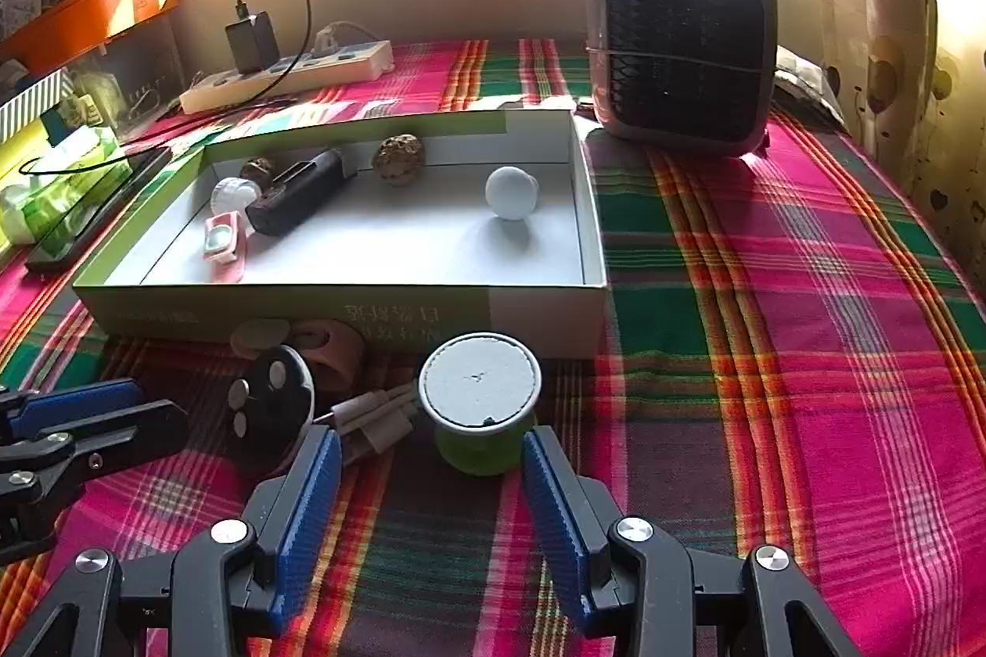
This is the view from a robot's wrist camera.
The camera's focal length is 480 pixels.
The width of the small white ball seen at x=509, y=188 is 1.0 inches.
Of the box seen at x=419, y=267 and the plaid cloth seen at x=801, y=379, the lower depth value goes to the plaid cloth.
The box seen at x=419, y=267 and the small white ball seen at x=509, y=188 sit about 2.2 inches from each other.
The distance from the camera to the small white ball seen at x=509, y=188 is 8.5 inches.
